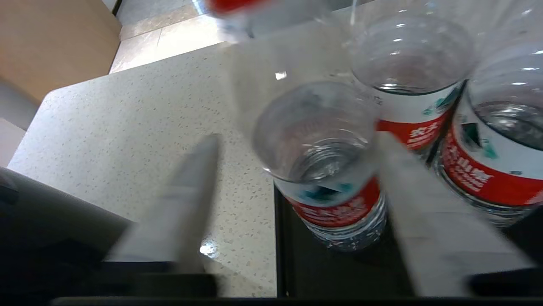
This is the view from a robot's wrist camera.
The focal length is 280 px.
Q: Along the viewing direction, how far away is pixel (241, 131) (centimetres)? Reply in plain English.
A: The distance from the camera to pixel (241, 131) is 32.2 centimetres.
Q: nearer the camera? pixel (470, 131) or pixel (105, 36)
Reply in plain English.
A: Checking pixel (470, 131) against pixel (105, 36), the one with less depth is pixel (470, 131).
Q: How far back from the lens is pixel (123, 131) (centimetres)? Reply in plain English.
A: The estimated depth of pixel (123, 131) from the camera is 37.9 centimetres.
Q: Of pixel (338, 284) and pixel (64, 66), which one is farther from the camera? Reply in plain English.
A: Between pixel (64, 66) and pixel (338, 284), the object deeper in the scene is pixel (64, 66).
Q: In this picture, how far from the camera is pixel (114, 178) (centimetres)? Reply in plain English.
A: The z-distance from the camera to pixel (114, 178) is 33.7 centimetres.
